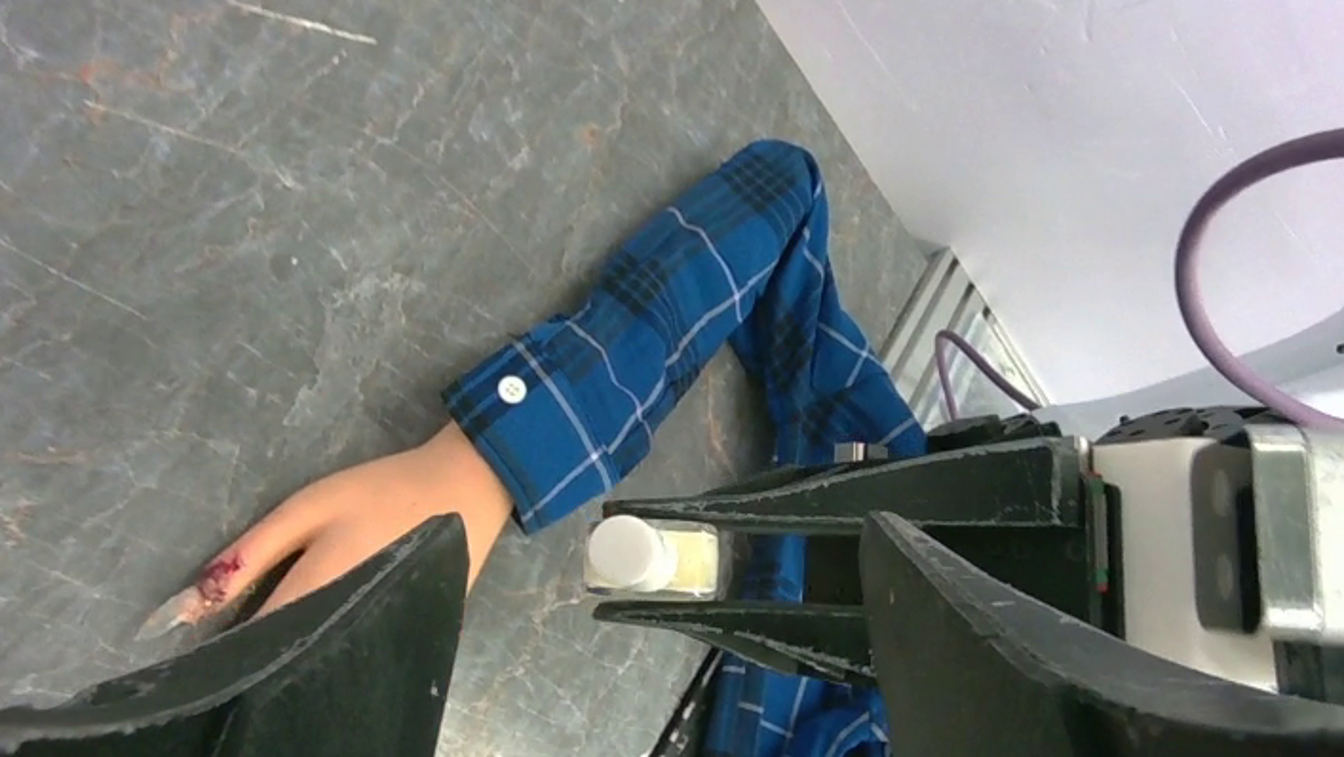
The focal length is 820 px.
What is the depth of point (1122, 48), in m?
0.602
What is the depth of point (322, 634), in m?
0.089
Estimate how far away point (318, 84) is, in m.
0.402
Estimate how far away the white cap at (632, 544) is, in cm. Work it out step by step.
Physical size: about 1.6 cm
Opposite edges: (630, 590), (634, 518)
Size in pixels = sqrt((634 - 630)^2 + (590 - 518)^2) = 72 px
Distance = focal length * physical size / size in pixels = 820 * 1.6 / 72 = 18.2 cm
